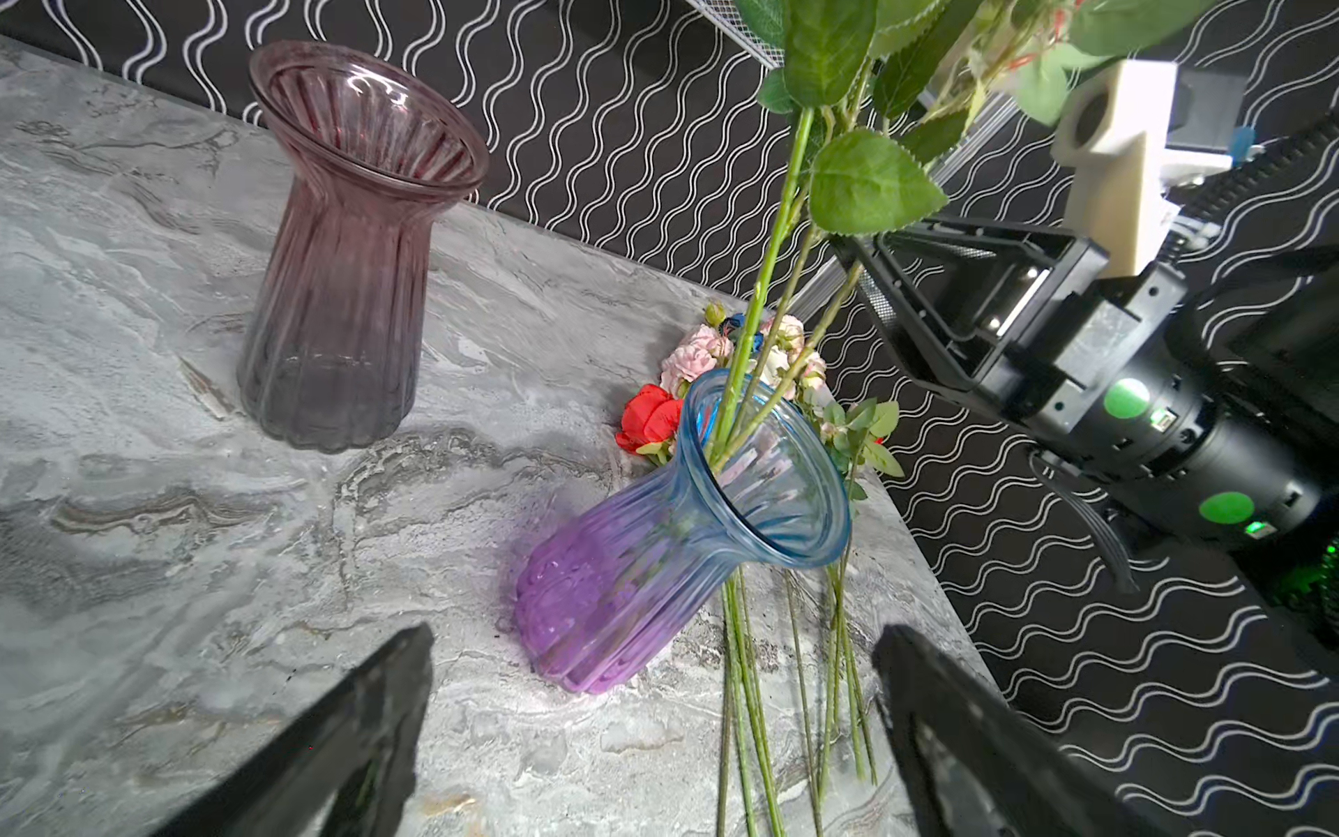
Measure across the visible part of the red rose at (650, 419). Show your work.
Real size ≈ 5.8 cm
Endpoints: (642, 445), (660, 388)
Size in pixels = sqrt((660 - 642)^2 + (445 - 388)^2) = 60 px
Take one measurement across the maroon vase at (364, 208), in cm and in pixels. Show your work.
Real size ≈ 21.8 cm
Endpoints: (355, 446), (370, 56)
Size in pixels = sqrt((370 - 355)^2 + (446 - 56)^2) = 390 px
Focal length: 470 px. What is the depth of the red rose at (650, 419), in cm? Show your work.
Depth = focal length * real size / size in pixels = 470 * 5.8 / 60 = 45.4 cm
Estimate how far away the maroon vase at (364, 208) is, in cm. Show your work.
Depth = focal length * real size / size in pixels = 470 * 21.8 / 390 = 26.3 cm
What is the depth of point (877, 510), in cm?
70.9
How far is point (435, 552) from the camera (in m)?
0.325
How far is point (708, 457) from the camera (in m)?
0.236
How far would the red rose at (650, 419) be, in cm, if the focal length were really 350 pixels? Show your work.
Depth = focal length * real size / size in pixels = 350 * 5.8 / 60 = 33.8 cm
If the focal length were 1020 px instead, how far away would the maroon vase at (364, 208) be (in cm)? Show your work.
Depth = focal length * real size / size in pixels = 1020 * 21.8 / 390 = 57.0 cm
